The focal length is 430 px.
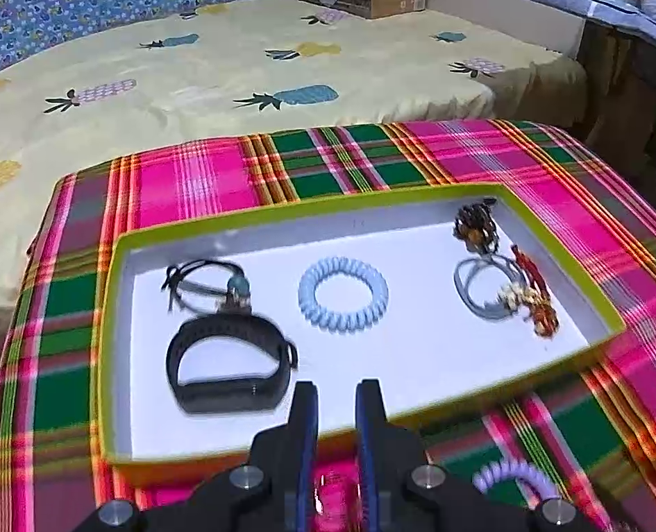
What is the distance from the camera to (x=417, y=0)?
4.331 ft

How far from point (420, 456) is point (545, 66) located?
1.176 metres

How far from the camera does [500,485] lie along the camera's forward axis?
0.175 m

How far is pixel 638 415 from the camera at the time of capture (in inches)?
7.75

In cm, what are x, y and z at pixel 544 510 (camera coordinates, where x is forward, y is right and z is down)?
(6.2, 4.0, 4.5)

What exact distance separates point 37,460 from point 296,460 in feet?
0.570

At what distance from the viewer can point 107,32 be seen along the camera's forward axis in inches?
40.50

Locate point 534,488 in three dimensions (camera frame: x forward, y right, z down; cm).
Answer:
(17.0, 10.1, 10.8)

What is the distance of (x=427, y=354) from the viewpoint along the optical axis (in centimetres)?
22.9

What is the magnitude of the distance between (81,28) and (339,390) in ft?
4.430

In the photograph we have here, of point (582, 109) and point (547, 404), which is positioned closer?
point (547, 404)

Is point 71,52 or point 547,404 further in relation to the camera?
point 71,52

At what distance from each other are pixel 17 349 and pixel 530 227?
35.7cm

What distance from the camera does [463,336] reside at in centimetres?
23.9

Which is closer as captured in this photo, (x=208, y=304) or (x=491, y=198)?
(x=208, y=304)

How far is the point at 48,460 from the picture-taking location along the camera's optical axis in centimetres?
16.6

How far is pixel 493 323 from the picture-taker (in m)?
0.247

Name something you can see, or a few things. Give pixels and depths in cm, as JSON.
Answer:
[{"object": "lilac coil", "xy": [517, 472], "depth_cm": 17.4}, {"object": "tray", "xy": [563, 362], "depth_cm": 19.5}]
